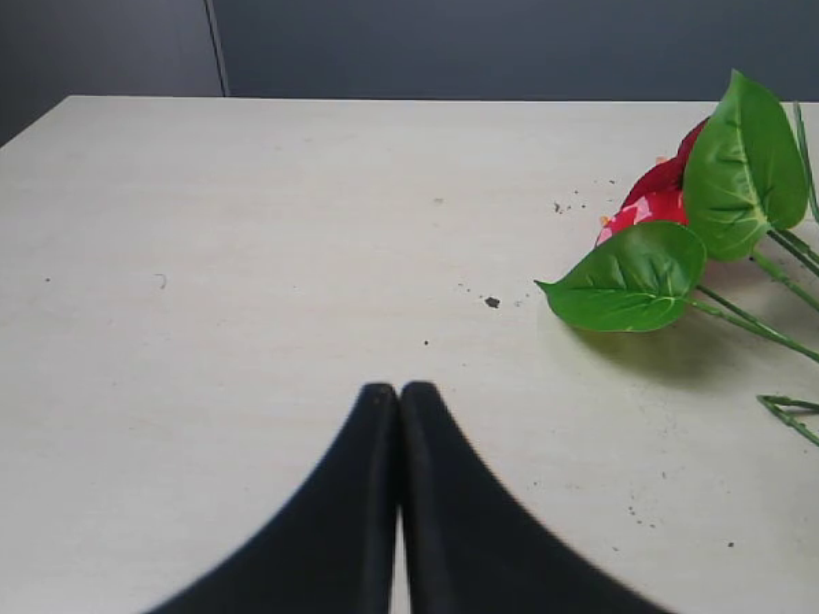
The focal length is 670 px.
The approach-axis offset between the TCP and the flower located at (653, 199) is 26.8 centimetres.
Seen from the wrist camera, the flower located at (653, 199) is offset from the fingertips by 14.7 centimetres right.
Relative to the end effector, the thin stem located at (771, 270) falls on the right.
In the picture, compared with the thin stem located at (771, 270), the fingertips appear lower.
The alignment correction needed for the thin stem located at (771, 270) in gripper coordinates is 21.2 centimetres right and 7.0 centimetres down.
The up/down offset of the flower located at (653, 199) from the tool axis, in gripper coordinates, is 3.3 centimetres down.
